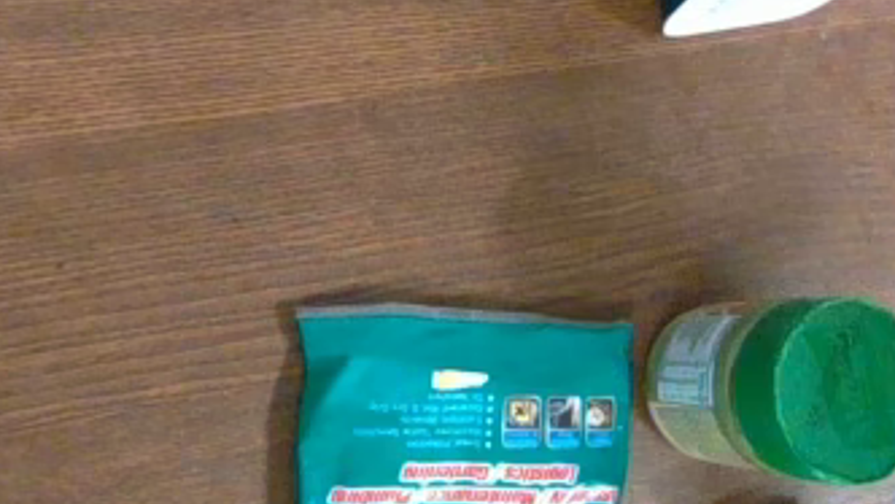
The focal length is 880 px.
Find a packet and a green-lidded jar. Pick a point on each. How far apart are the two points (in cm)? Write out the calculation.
Packet: pixel (465, 402), depth ~ 34.0 cm
Green-lidded jar: pixel (788, 381), depth ~ 30.0 cm
Gap across the image ~ 10.7 cm
Depth gap = 34.0 - 30.0 = 4.0 cm
Straight-line distance = sqrt(gap across the image**2 + depth gap**2) = sqrt(10.7**2 + 4.0**2) = 11.4 cm
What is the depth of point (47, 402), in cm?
32.2
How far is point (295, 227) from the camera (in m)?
0.348
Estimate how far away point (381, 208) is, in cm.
35.7
